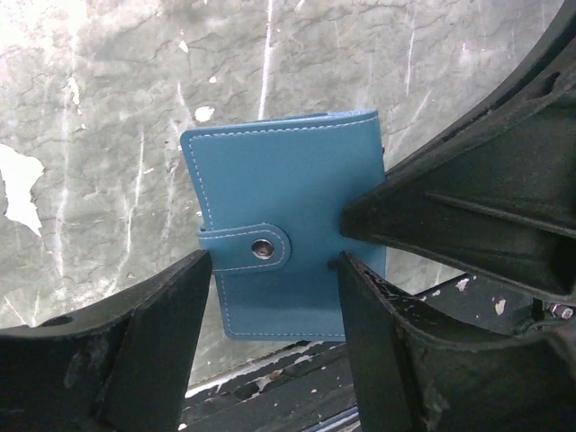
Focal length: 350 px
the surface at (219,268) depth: 15.7 cm.
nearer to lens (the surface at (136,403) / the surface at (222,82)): The surface at (136,403).
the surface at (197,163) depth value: 13.6 cm.
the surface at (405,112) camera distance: 18.8 cm.
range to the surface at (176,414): 11.4 cm.
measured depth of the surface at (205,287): 14.3 cm.
